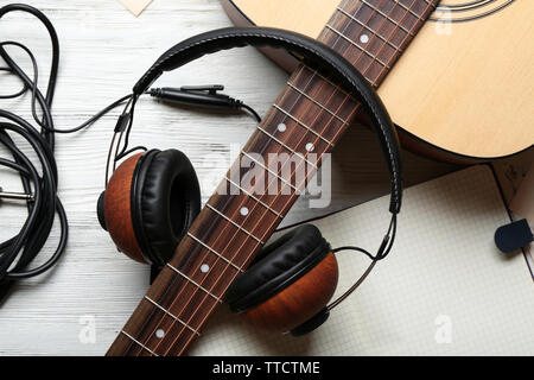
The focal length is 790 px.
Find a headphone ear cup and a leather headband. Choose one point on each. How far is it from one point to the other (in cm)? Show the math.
Headphone ear cup: pixel (164, 203), depth: about 53.0 cm
Leather headband: pixel (311, 58), depth: about 52.7 cm
Difference across the image: about 13.7 cm
Depth difference = 53.0 - 52.7 = 0.3 cm
Total distance = sqrt(difference across the image^2 + depth difference^2) = sqrt(13.7^2 + 0.3^2) = 13.7 cm
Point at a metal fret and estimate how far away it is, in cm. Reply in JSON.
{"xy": [369, 30], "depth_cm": 58.0}
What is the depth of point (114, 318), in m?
0.648
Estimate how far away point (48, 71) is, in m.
0.669
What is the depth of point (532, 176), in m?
0.630
